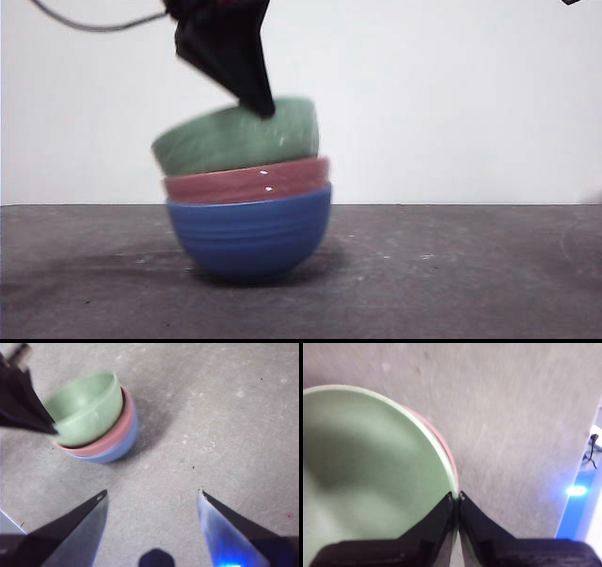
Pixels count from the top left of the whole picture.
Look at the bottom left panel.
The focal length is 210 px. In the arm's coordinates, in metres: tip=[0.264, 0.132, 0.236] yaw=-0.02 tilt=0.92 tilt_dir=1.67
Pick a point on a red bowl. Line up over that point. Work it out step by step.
Red bowl: pixel (118, 431)
Where the gripper would land: (172, 545)
Gap right in the image ≈ -0.065 m
Gap up in the image ≈ 0.131 m
Image right, in the arm's axes = (cos(yaw), sin(yaw)) = (cos(-0.02), sin(-0.02)) = (1.000, -0.020)
Image up, in the arm's axes = (-sin(yaw), cos(yaw)) = (0.020, 1.000)
Move = gap right × image right + gap up × image up = -0.065 × (1.000, -0.020) + 0.131 × (0.020, 1.000) = (-0.062, 0.132) m
Target = tip + move = (0.264, 0.132) + (-0.062, 0.132) = (0.202, 0.264) m
Length of the move = √((-0.062)² + 0.132²) = 0.146 m
Lined up before the move (within 0.02 m)? 0.146 ≥ 0.02, so no
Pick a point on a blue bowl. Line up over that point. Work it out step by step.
Blue bowl: pixel (122, 448)
Where the gripper would land: (172, 545)
Gap right in the image ≈ -0.068 m
Gap up in the image ≈ 0.126 m
Image right, in the arm's axes = (cos(yaw), sin(yaw)) = (cos(-0.02), sin(-0.02)) = (1.000, -0.020)
Image up, in the arm's axes = (-sin(yaw), cos(yaw)) = (0.020, 1.000)
Move = gap right × image right + gap up × image up = -0.068 × (1.000, -0.020) + 0.126 × (0.020, 1.000) = (-0.065, 0.127) m
Target = tip + move = (0.264, 0.132) + (-0.065, 0.127) = (0.199, 0.259) m
Length of the move = √((-0.065)² + 0.127²) = 0.143 m
Lined up before the move (within 0.02 m)? 0.143 ≥ 0.02, so no
